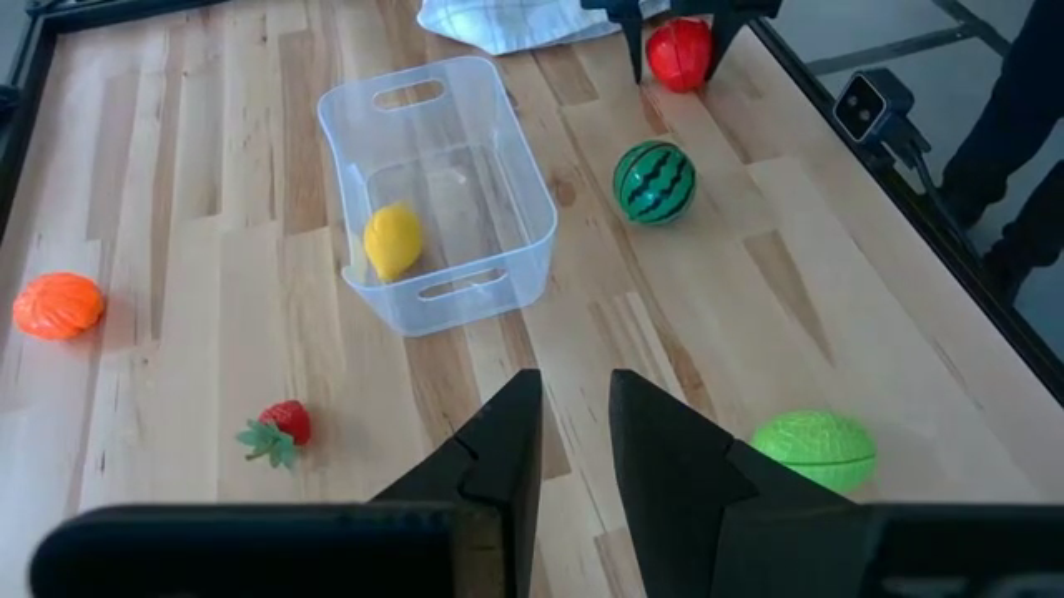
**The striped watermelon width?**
5.9 cm

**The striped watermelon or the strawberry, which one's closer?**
the strawberry

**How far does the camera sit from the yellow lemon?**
39.3 cm

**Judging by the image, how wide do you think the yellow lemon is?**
4.4 cm

